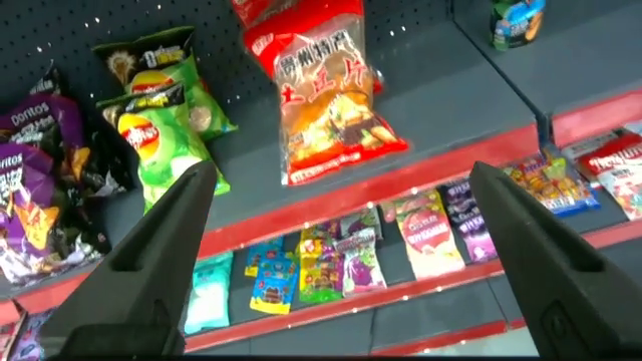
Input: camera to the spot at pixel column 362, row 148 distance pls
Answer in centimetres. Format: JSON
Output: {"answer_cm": 45.8}
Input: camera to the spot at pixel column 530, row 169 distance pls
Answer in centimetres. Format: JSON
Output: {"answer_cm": 77.6}
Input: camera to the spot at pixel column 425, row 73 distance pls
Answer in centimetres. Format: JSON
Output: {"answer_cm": 53.5}
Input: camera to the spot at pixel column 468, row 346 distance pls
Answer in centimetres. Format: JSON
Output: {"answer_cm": 102.6}
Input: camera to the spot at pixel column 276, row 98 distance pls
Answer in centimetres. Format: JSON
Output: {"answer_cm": 64.7}
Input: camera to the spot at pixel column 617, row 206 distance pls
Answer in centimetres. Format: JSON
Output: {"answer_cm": 70.6}
